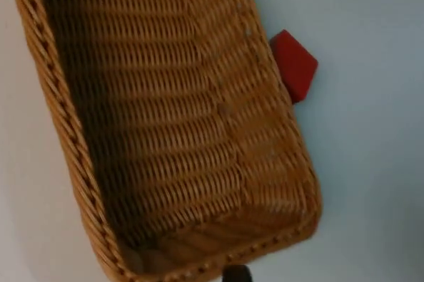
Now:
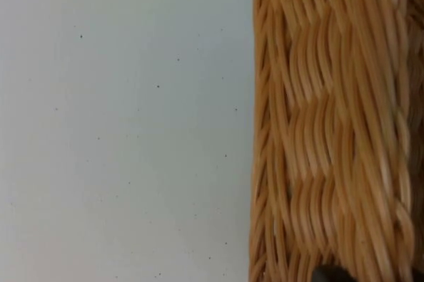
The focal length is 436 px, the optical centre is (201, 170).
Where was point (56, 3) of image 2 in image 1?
out of view
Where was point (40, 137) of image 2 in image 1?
out of view
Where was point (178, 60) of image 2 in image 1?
out of view
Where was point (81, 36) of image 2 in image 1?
out of view
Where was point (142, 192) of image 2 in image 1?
out of view
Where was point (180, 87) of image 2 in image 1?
out of view
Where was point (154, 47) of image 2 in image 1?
out of view
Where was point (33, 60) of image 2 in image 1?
out of view
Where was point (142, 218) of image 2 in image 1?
out of view
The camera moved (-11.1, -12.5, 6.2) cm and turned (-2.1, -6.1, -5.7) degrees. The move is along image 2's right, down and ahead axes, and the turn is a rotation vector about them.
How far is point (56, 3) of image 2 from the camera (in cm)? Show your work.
In image 1: out of view, so can't triangulate
Depth by eye ≈ 24.5 cm
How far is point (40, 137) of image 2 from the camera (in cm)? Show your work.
In image 1: out of view, so can't triangulate
Depth by eye ≈ 23.0 cm
